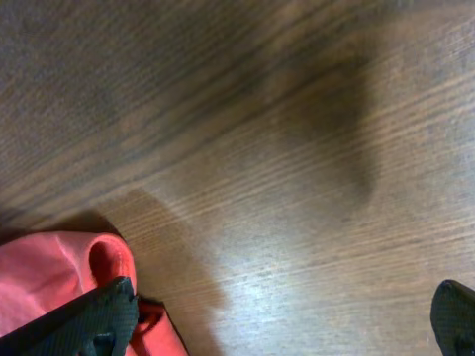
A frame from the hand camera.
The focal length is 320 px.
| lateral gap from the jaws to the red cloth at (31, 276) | Left: 6.0 inches |
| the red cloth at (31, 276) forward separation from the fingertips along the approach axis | 3.0 inches |
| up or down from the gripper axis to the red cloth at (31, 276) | Down |
